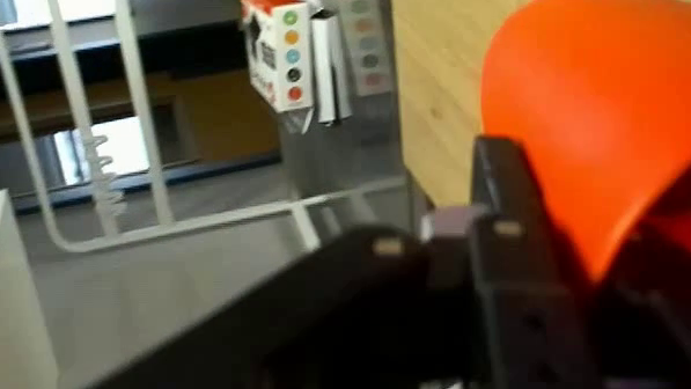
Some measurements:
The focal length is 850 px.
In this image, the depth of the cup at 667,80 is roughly 12.8 cm.
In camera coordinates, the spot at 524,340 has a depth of 9.6 cm.
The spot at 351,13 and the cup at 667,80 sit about 96.0 cm from each other.
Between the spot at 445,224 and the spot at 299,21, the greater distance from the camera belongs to the spot at 299,21.
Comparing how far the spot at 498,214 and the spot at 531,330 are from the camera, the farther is the spot at 498,214.
